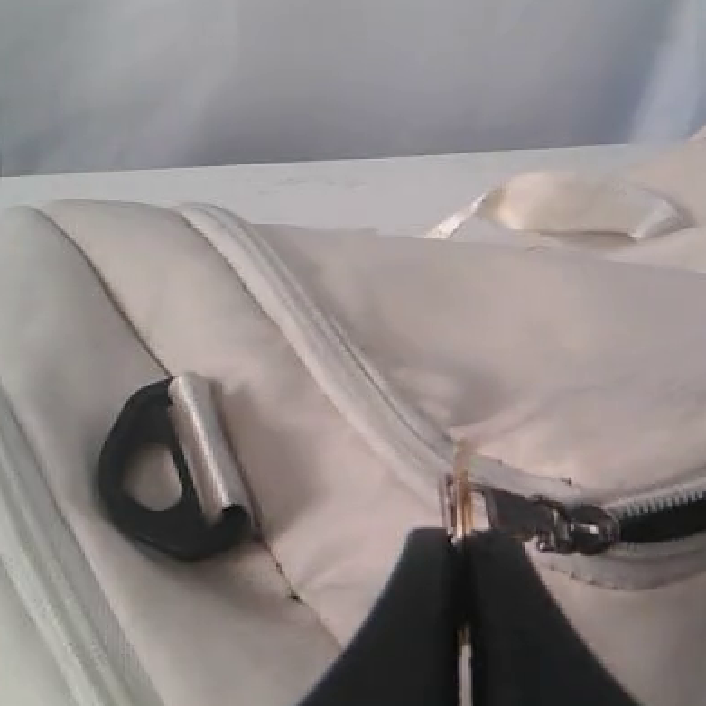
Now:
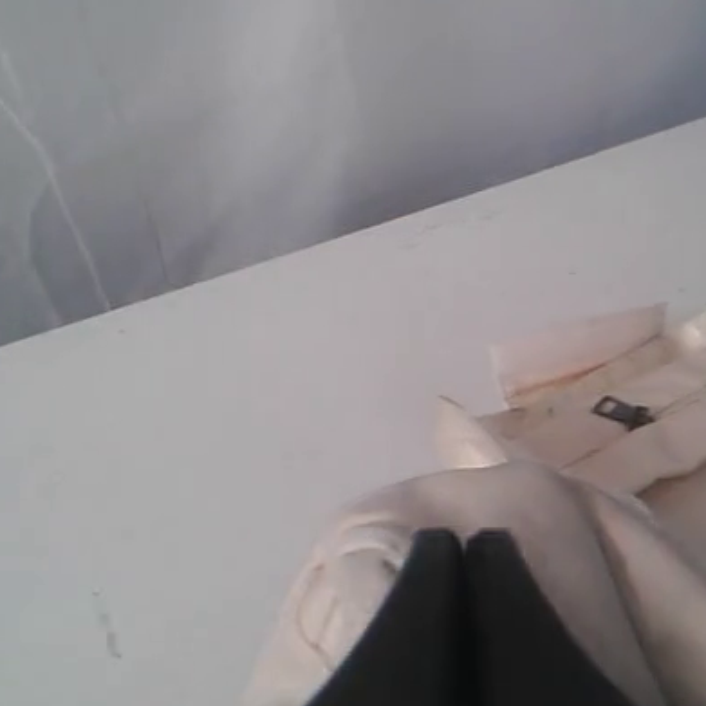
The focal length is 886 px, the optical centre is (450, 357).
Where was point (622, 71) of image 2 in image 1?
[495, 80]
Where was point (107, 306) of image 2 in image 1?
out of view
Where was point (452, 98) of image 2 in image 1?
[332, 61]
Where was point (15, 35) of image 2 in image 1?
out of view
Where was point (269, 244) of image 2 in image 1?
[117, 159]
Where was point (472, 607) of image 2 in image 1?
on the gripper
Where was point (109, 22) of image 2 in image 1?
out of view
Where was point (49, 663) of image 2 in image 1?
out of view
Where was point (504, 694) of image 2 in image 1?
on the gripper
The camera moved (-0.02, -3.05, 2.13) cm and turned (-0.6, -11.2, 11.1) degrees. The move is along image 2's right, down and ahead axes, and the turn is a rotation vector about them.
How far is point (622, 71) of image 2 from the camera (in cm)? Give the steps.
Match in image 1: (495, 80)
Lens distortion: small
Corrected for the turn = (495, 80) rotated by (0.6, 11.2, -11.1) degrees = (614, 43)
Disparity in y = 43 - 71 = -28 px
Pixels from centre = 43 - 357 = -314 px
Depth = (focal length × move down - pixels from centre × move ahead) / disparity = (886 × (-3.05) - (-314) × 2.13) / (-28) = (-2702.3 - (-668.82)) / (-28) = -2033.48 / (-28) = 72.6 cm
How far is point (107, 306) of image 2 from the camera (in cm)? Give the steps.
Match in image 1: out of view, so can't triangulate
Depth by eye ≈ 66.1 cm
